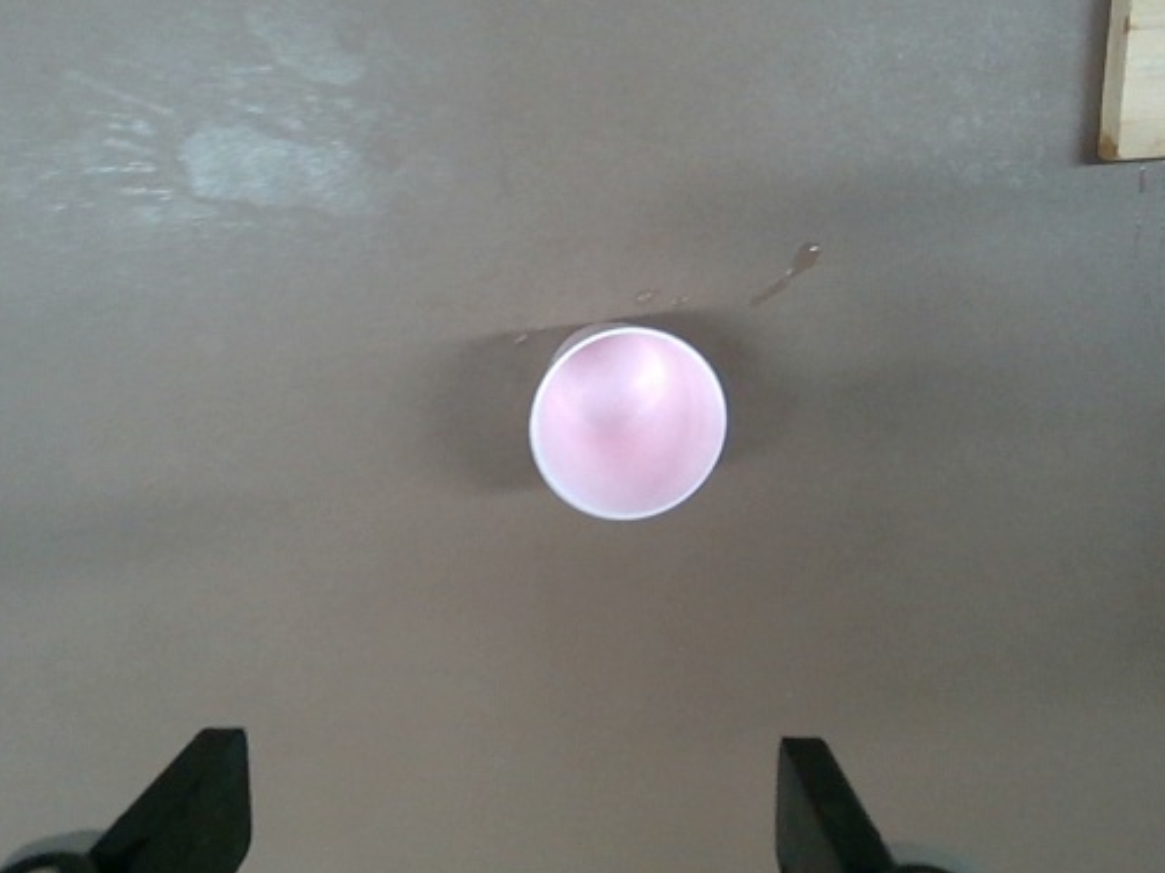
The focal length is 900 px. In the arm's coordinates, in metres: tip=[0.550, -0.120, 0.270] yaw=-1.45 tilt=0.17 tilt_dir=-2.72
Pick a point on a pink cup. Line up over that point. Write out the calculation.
Pink cup: at (627, 423)
Spot straight below the gripper: (518, 430)
Error right in the image: about 0.052 m
Error up in the image: about 0.003 m
Image right, in the arm's axes = (cos(yaw), sin(yaw)) = (cos(-1.45), sin(-1.45)) = (0.121, -0.993)
Image up, in the arm's axes = (-sin(yaw), cos(yaw)) = (0.993, 0.121)
Move = error right * image right + error up * image up = 0.052 * (0.121, -0.993) + 0.003 * (0.993, 0.121) = (0.009, -0.051) m
New position = tip + move = (0.550, -0.120) + (0.009, -0.051) = (0.559, -0.171) m
Length of the move = sqrt(0.009^2 + (-0.051)^2) = 0.052 m
Already lined up (within 0.02 m)? 0.052 >= 0.02, so no
